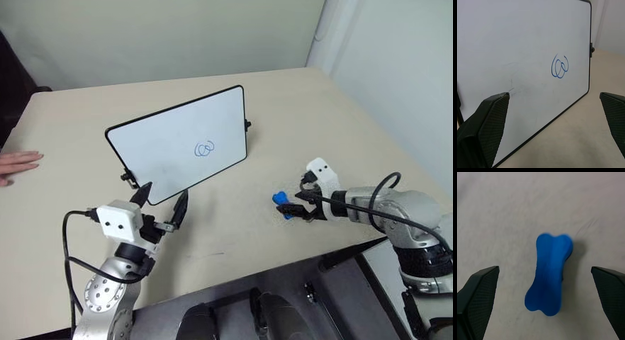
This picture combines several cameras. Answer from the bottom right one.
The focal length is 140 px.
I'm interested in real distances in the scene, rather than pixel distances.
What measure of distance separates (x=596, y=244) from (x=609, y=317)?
0.074 m

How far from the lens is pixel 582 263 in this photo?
138mm

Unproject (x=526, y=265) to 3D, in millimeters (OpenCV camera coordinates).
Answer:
(-17, 11, 161)

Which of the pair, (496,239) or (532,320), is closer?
(532,320)

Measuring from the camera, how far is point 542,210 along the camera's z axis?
17.2 centimetres

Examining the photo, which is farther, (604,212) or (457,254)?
(457,254)

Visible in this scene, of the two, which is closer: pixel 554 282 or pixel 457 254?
pixel 554 282

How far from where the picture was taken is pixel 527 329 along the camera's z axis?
137mm

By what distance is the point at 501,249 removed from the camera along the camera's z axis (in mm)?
178

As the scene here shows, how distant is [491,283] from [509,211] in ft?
0.429

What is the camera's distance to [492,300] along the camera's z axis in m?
0.086

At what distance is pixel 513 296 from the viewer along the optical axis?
0.503 ft

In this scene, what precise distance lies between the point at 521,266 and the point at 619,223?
111mm

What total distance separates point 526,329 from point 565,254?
0.279 feet

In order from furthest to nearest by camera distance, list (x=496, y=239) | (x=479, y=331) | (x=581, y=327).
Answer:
(x=496, y=239), (x=581, y=327), (x=479, y=331)

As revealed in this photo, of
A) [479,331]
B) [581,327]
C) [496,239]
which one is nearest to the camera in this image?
[479,331]

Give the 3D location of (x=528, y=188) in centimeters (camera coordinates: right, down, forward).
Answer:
(-1.7, -9.0, 18.3)

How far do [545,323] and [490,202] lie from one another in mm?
180

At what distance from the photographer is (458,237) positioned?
20.8 cm

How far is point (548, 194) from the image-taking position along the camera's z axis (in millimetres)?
172

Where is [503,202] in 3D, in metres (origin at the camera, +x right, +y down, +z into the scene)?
(-0.054, -0.078, 0.194)

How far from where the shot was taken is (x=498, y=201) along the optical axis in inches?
7.73

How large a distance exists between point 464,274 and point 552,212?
0.485ft
